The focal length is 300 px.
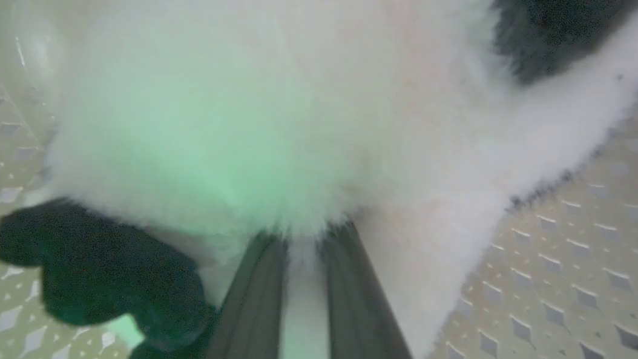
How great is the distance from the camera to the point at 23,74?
0.432 feet

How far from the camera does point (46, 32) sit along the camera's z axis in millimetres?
128

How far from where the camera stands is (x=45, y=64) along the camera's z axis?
0.435ft

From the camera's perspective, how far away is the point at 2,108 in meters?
0.126

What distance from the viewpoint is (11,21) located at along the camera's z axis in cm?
12.3

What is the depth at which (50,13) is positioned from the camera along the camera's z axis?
0.125 meters

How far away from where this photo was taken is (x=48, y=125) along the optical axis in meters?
0.140

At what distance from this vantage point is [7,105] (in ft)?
0.420
